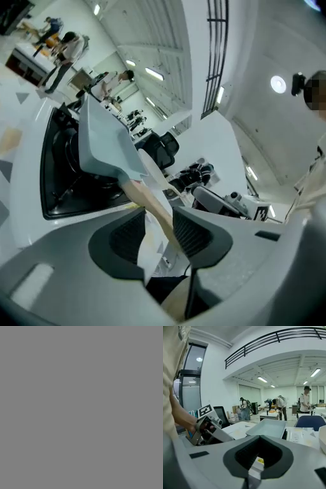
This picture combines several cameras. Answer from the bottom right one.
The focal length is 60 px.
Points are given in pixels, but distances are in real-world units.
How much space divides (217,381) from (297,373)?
14.819 feet

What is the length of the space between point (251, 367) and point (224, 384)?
1.795 metres

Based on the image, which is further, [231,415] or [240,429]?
[231,415]

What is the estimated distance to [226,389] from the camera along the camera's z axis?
3.365 meters

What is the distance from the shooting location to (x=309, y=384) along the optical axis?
8.756 ft

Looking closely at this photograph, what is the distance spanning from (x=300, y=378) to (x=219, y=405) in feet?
18.812

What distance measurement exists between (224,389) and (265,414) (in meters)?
2.706

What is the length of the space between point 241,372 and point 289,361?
243.6cm

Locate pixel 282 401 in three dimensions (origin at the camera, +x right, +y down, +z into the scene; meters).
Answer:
(1.592, -0.252, 2.095)

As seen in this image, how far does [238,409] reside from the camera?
3.580 meters

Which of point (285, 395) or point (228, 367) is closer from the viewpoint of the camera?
point (228, 367)

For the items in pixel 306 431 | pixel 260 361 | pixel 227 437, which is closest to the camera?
pixel 227 437

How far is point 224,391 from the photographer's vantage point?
333.0 cm

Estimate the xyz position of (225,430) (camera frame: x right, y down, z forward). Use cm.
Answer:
(-20.5, 23.8, 58.9)

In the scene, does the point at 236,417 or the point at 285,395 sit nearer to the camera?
the point at 236,417

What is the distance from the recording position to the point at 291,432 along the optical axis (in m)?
0.247

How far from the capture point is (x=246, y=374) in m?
3.201

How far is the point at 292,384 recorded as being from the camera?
359.9 centimetres

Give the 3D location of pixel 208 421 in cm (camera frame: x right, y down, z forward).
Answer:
(-13.5, 4.9, 20.4)

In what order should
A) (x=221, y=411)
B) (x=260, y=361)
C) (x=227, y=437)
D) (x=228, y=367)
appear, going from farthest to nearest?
(x=228, y=367) > (x=260, y=361) > (x=221, y=411) > (x=227, y=437)

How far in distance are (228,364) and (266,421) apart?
3.753 m

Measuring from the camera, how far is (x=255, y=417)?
12.441 feet

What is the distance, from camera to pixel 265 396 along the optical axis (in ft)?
17.723
